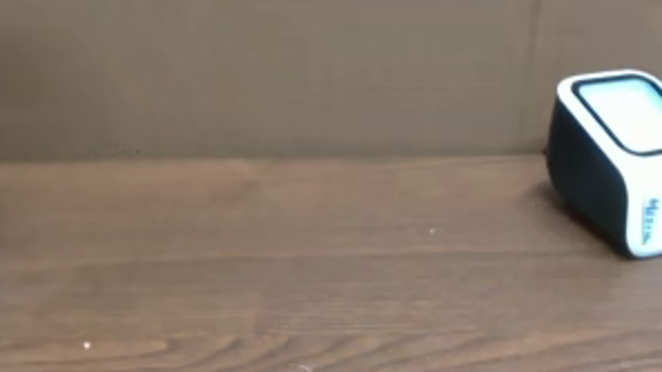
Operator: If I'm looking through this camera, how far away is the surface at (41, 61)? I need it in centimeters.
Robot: I'd estimate 61.6 centimeters.
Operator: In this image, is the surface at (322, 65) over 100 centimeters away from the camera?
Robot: Nope.
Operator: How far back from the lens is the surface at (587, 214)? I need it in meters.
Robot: The depth is 0.505 meters.
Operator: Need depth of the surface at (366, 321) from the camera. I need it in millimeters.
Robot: 414 millimeters.
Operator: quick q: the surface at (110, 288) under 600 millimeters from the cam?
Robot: Yep.
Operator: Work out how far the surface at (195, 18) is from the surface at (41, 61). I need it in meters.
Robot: 0.134 meters
